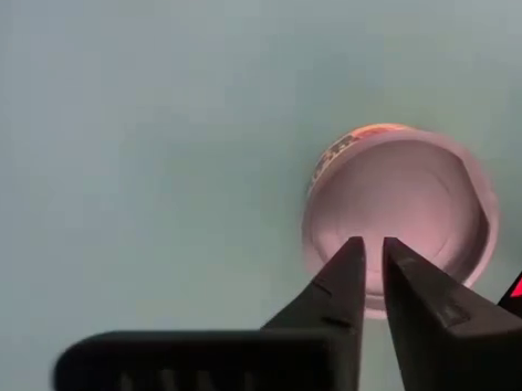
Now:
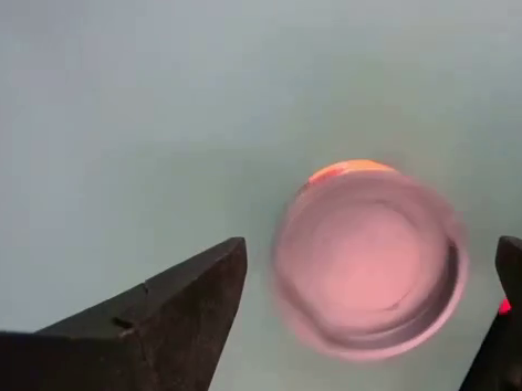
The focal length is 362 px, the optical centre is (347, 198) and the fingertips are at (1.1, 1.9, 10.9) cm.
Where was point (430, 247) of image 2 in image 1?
[462, 211]
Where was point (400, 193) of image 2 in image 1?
[436, 156]
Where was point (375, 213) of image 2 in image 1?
[409, 174]
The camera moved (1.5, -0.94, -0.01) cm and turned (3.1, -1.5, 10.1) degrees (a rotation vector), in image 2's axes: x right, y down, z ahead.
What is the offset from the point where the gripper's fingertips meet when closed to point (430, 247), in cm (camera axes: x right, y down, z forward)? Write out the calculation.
Match in image 1: (462, 211)
Lens distortion: small
Corrected for the turn = (462, 211) rotated by (-3.1, 1.5, -10.1) degrees = (475, 209)
Shift in x = 475 − 430 = 45 px
Pixels from centre = 475 − 347 = 128 px
Depth = (focal length × move right − pixels from centre × move ahead) ÷ shift = (362 × 1.5 − 128 × (-0.01)) ÷ 45 = (543 − (-1.28)) ÷ 45 = 544.28 ÷ 45 = 12.1 cm
Right of the camera = (x − centre x) × depth ÷ focal length = (430 − 347) × 12.1 ÷ 362 = 2.8 cm
Down from the camera = (y − centre y) × depth ÷ focal length = (247 − 198) × 12.1 ÷ 362 = 1.6 cm
Offset = (right, down, depth) − fingertips = (2.8, 1.6, 12.1) − (1.1, 1.9, 10.9) = (1.7, -0.3, 1.2) cm
Between the fingers? maybe
